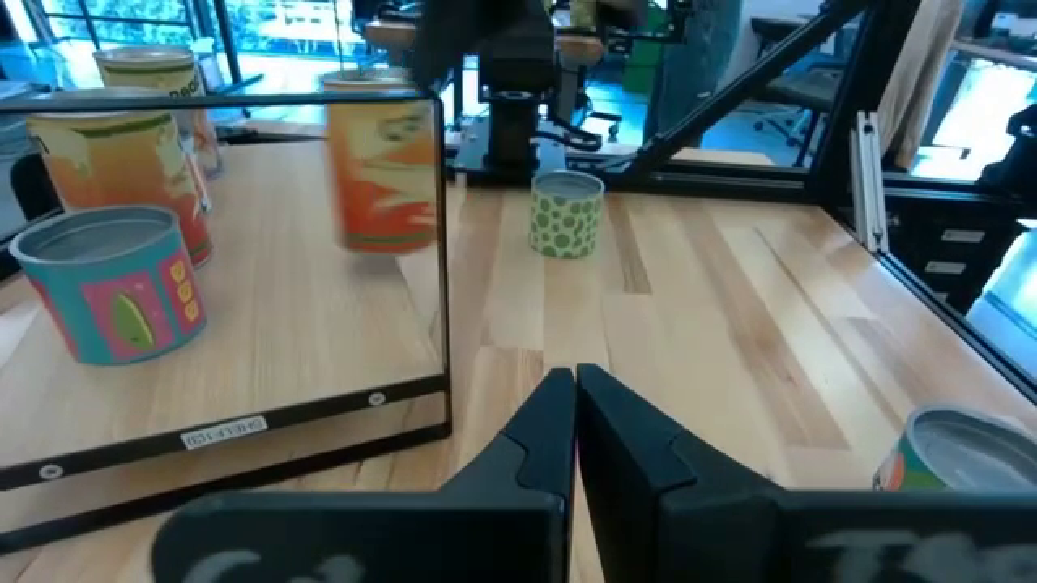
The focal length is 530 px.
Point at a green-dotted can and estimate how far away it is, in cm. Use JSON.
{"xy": [567, 216], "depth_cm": 44.1}
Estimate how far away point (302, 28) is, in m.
3.312
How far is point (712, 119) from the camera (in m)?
0.556
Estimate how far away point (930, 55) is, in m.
1.663
